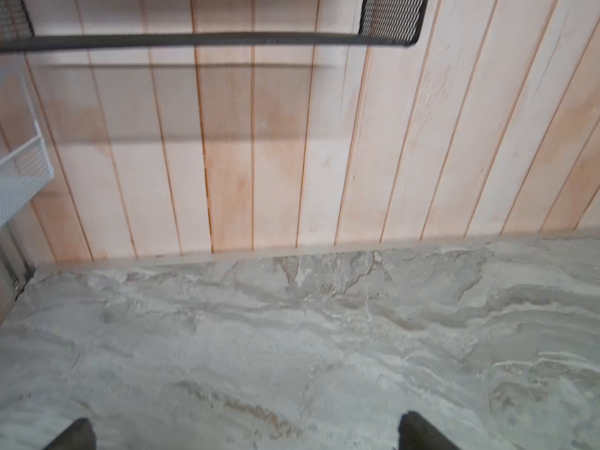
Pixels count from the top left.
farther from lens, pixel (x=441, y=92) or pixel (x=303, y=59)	pixel (x=441, y=92)
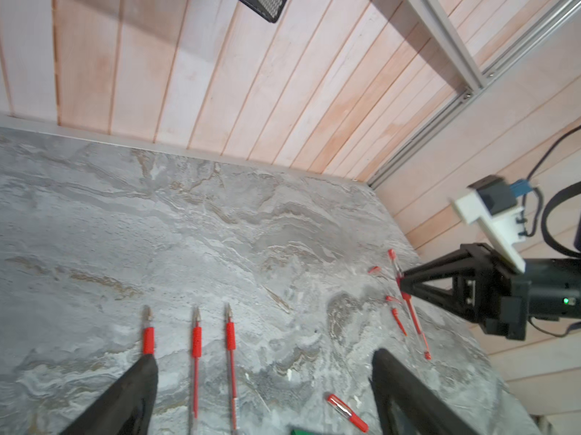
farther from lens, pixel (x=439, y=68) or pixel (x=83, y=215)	pixel (x=439, y=68)
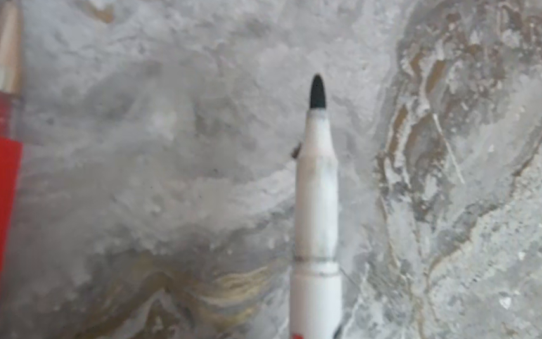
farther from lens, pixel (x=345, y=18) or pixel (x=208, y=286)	pixel (x=345, y=18)
